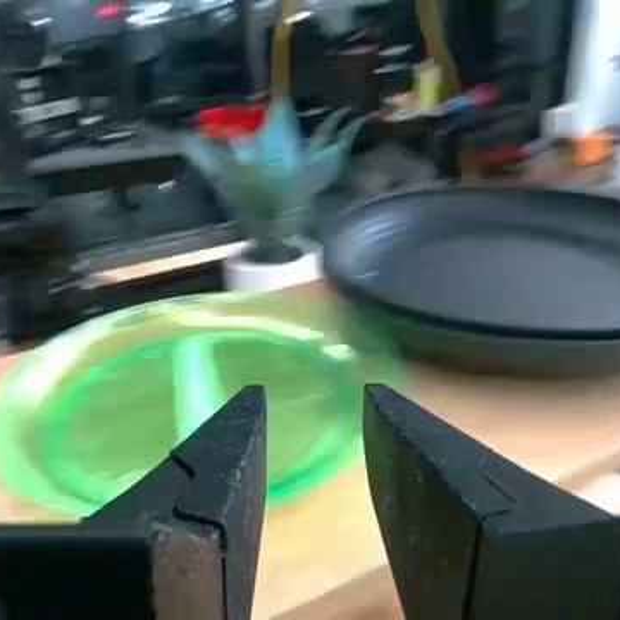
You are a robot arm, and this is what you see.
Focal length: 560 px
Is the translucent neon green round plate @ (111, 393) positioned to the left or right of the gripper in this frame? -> left
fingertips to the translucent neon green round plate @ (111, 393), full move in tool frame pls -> 3.1 inches to the left / 2.6 inches down / 4.9 inches forward
